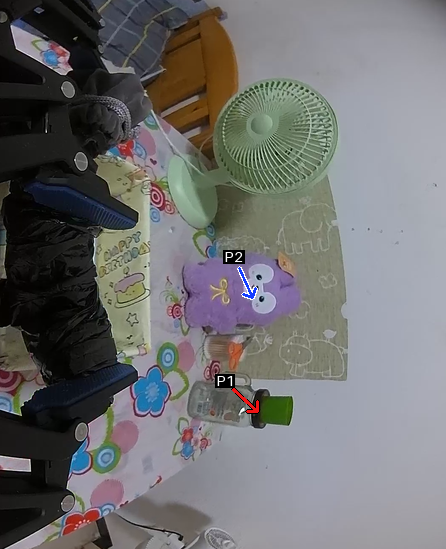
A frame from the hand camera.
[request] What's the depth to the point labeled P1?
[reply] 386 millimetres
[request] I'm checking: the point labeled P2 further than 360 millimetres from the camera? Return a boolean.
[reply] true
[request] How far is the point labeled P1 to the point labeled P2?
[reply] 202 millimetres
